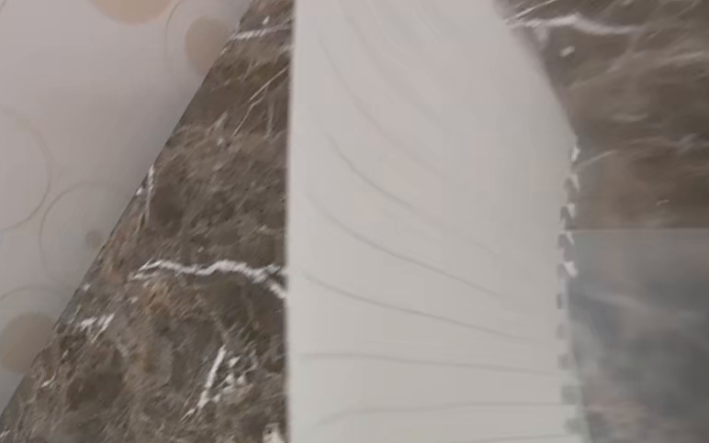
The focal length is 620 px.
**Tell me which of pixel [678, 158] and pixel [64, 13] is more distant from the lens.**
pixel [64, 13]

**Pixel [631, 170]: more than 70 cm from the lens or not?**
nope

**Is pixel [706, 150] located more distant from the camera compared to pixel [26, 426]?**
nope

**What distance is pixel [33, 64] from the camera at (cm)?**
54.3 cm

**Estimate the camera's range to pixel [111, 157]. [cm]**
60.6 cm

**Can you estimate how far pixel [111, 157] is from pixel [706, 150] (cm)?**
51.4 cm

